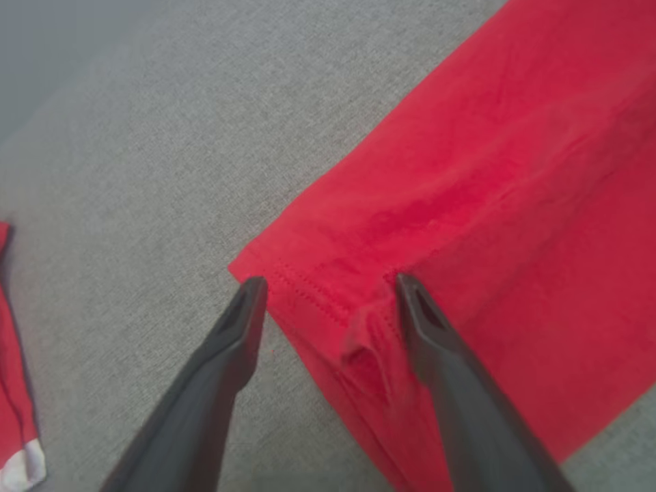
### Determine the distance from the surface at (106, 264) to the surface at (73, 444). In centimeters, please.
I get 8.6 cm.

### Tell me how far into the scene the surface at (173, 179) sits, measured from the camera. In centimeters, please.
The camera is 18.7 cm from the surface at (173, 179).

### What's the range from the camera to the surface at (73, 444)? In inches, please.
Approximately 6.1 in.

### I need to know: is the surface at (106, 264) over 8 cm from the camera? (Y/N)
Y

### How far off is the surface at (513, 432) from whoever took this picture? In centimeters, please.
Maybe 5.9 cm.

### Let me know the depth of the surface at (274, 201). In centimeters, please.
16.3 cm.

